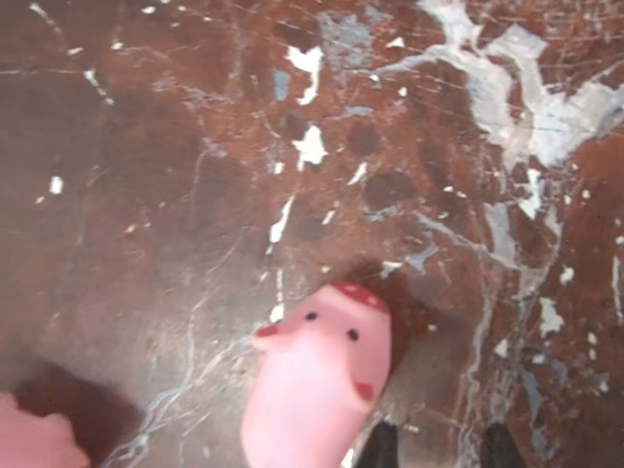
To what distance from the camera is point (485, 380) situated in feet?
0.426

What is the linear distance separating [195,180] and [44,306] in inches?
2.39

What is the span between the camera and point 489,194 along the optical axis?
127mm

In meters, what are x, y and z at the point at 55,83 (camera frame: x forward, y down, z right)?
(0.174, -0.047, -0.079)

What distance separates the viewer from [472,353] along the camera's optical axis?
131 mm

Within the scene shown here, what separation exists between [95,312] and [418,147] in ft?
0.361

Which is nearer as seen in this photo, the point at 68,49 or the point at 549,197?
the point at 549,197

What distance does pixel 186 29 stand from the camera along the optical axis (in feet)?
0.518

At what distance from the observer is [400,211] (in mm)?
136

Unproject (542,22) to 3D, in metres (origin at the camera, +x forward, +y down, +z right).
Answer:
(0.119, -0.056, 0.064)

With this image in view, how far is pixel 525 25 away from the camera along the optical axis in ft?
0.397

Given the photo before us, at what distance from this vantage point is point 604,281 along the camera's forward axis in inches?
4.61

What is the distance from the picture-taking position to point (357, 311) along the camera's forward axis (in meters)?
0.124

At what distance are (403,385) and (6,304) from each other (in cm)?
12.8

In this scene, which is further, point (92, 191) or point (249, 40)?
point (92, 191)

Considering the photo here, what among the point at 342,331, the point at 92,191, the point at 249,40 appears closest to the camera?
the point at 342,331

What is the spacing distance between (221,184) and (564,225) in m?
0.102

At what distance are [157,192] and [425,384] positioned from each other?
9.7cm

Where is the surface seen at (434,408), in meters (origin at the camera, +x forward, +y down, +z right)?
(0.135, 0.045, 0.035)

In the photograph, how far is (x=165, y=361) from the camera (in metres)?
0.164

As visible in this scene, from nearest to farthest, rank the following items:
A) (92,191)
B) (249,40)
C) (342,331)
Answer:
(342,331) < (249,40) < (92,191)

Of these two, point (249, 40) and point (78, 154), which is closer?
point (249, 40)
